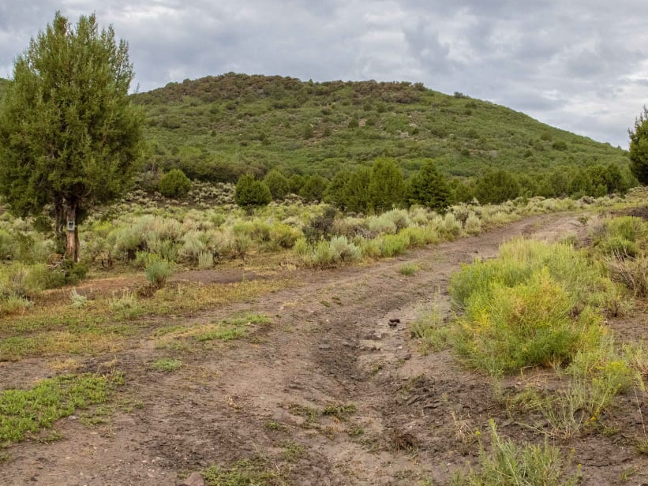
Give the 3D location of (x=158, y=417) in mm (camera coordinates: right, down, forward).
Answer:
(-1596, 1695, 5725)

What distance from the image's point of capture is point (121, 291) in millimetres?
12016

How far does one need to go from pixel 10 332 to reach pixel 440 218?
21.1 meters

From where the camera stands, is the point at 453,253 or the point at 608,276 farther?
the point at 453,253

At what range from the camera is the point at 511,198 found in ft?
156

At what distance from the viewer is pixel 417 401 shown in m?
6.60

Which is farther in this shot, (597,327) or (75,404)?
(597,327)

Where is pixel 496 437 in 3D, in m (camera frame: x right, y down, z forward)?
(1.33, 1.50, 4.45)

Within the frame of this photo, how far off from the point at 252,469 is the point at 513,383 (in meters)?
3.01

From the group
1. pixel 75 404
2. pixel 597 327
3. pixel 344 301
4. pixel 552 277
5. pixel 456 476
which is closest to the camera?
pixel 456 476

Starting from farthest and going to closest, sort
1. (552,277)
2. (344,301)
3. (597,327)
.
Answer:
(344,301), (552,277), (597,327)

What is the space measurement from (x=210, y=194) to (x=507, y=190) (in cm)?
2438

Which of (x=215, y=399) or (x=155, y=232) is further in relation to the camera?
(x=155, y=232)

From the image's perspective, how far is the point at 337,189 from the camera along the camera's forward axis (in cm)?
4053

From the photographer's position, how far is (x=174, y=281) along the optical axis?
1341cm

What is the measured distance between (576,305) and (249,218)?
75.1 feet

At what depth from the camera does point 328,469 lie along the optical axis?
506 centimetres

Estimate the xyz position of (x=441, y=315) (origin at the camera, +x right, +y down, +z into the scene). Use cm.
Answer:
(209, 128, 1029)

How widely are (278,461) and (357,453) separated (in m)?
0.79

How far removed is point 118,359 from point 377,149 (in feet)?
226

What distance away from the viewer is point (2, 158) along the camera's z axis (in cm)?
1313

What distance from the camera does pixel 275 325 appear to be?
935 centimetres

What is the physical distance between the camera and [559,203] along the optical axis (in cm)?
4082
